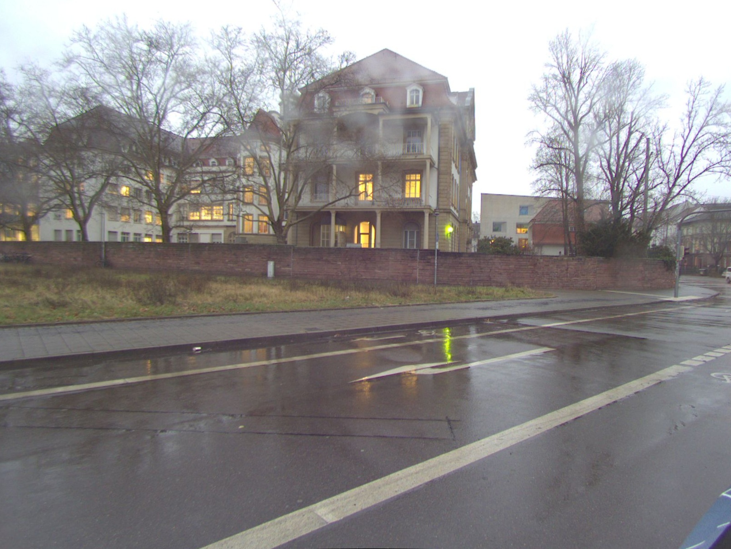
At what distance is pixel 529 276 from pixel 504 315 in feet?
57.8

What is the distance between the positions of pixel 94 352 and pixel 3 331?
2.61m

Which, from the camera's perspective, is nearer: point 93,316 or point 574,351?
point 574,351

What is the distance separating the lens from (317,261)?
32.3 m

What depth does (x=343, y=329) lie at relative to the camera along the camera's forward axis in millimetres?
10464

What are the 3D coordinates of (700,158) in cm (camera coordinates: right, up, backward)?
(2372, 784, -3161)

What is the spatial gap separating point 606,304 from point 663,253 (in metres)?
22.4

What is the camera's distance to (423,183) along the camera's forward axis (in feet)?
141

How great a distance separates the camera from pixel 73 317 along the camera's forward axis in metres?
9.73

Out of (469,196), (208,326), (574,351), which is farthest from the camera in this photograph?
(469,196)

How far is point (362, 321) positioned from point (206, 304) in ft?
14.3

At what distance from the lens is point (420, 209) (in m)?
42.8

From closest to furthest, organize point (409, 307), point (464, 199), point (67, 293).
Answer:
point (67, 293)
point (409, 307)
point (464, 199)

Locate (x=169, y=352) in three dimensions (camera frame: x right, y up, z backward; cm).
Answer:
(-342, -130, -798)

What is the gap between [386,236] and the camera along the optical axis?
145ft

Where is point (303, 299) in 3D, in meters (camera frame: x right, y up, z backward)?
(-2.02, -0.78, -14.82)

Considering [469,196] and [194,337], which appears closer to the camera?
[194,337]

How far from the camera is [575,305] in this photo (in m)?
18.3

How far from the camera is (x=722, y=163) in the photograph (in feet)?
103

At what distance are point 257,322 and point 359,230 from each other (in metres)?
34.9

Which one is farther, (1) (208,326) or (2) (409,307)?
(2) (409,307)

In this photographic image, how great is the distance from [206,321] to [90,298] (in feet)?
11.5

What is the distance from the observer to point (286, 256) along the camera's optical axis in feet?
109
